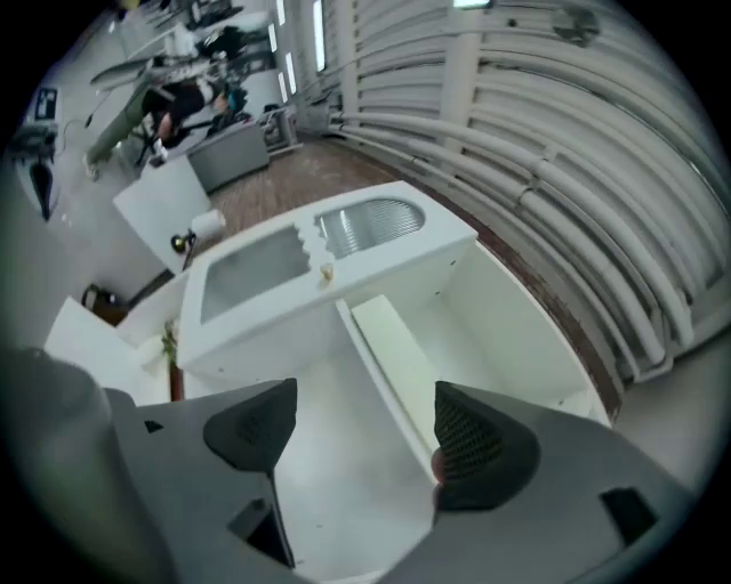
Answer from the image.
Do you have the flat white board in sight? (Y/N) Y.
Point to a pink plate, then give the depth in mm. Not in frame.
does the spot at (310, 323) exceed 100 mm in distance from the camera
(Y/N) Y.
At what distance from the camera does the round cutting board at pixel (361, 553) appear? Not found.
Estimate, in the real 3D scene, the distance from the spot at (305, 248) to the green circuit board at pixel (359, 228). No green circuit board in this image.
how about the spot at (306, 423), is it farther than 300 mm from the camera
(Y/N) Y.
